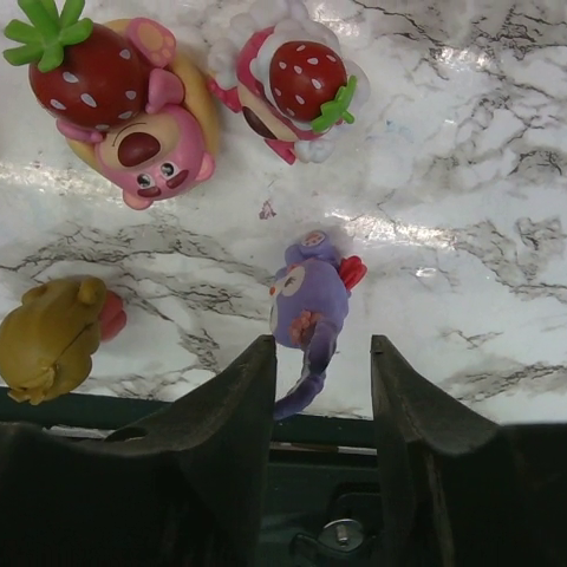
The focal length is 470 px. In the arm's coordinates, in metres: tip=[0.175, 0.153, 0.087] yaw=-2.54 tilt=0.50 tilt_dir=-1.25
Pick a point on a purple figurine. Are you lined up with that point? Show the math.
Purple figurine: pixel (311, 294)
Spot straight below the gripper: (323, 347)
Gap right in the picture ~ -0.001 m
Gap up in the picture ~ 0.009 m
Picture right, in the arm's axes = (cos(yaw), sin(yaw)) = (cos(-2.54), sin(-2.54)) = (-0.824, -0.566)
Picture up, in the arm's axes = (-sin(yaw), cos(yaw)) = (0.566, -0.824)
Move = gap right * picture right + gap up * picture up = -0.001 * (-0.824, -0.566) + 0.009 * (0.566, -0.824) = (0.006, -0.007) m
Target = tip + move = (0.175, 0.153) + (0.006, -0.007) = (0.181, 0.146) m
Distance to move = sqrt(0.006**2 + (-0.007)**2) = 0.009 m
Lined up (within 0.02 m)? 0.009 < 0.02, so yes
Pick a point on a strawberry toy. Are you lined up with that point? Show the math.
Strawberry toy: pixel (88, 73)
Spot straight below the gripper: (323, 347)
Gap right in the picture ~ -0.060 m
Gap up in the picture ~ 0.082 m
Picture right, in the arm's axes = (cos(yaw), sin(yaw)) = (cos(-2.54), sin(-2.54)) = (-0.824, -0.566)
Picture up, in the arm's axes = (-sin(yaw), cos(yaw)) = (0.566, -0.824)
Move = gap right * picture right + gap up * picture up = -0.060 * (-0.824, -0.566) + 0.082 * (0.566, -0.824) = (0.096, -0.034) m
Target = tip + move = (0.175, 0.153) + (0.096, -0.034) = (0.271, 0.119) m
Distance to move = sqrt(0.096**2 + (-0.034)**2) = 0.102 m
Lined up (within 0.02 m)? 0.102 >= 0.02, so no
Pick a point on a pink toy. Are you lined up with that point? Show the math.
Pink toy: pixel (282, 71)
Spot straight below the gripper: (323, 347)
Gap right in the picture ~ -0.007 m
Gap up in the picture ~ 0.081 m
Picture right, in the arm's axes = (cos(yaw), sin(yaw)) = (cos(-2.54), sin(-2.54)) = (-0.824, -0.566)
Picture up, in the arm's axes = (-sin(yaw), cos(yaw)) = (0.566, -0.824)
Move = gap right * picture right + gap up * picture up = -0.007 * (-0.824, -0.566) + 0.081 * (0.566, -0.824) = (0.052, -0.063) m
Target = tip + move = (0.175, 0.153) + (0.052, -0.063) = (0.227, 0.090) m
Distance to move = sqrt(0.052**2 + (-0.063)**2) = 0.082 m
Lined up (within 0.02 m)? 0.082 >= 0.02, so no
